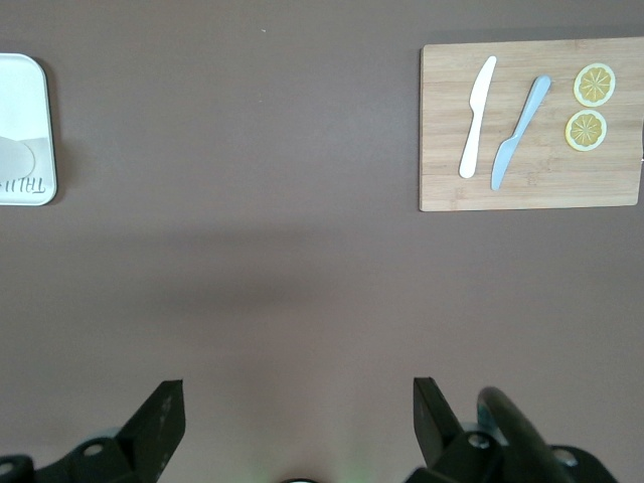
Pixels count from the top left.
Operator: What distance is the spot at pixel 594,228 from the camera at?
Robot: about 60 centimetres
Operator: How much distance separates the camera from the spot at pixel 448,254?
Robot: about 61 centimetres
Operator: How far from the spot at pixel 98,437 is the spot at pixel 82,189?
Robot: about 43 centimetres
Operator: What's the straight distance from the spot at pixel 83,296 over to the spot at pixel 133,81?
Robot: about 35 centimetres
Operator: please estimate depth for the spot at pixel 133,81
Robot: about 57 centimetres
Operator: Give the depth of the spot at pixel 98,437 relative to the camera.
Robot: about 68 centimetres
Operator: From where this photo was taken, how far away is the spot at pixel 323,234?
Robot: about 61 centimetres
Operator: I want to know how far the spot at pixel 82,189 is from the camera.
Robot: about 60 centimetres
